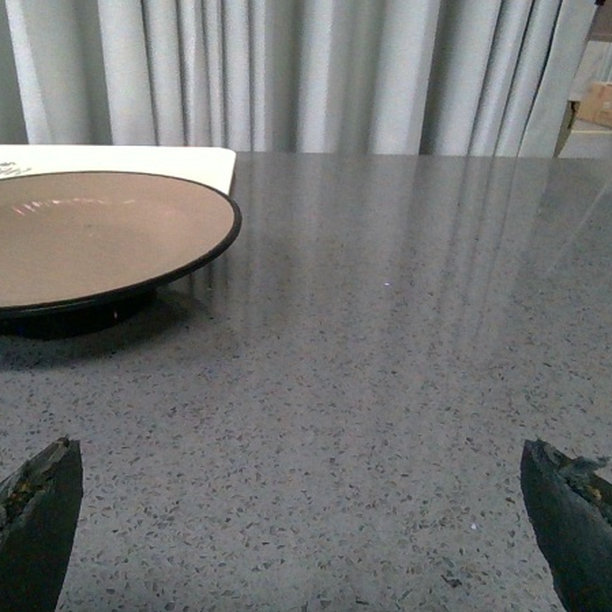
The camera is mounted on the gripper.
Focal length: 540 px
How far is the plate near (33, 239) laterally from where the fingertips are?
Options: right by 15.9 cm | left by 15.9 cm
left by 15.9 cm
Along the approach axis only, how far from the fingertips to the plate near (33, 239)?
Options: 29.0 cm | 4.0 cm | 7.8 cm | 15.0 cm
29.0 cm
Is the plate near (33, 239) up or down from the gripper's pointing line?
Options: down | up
down
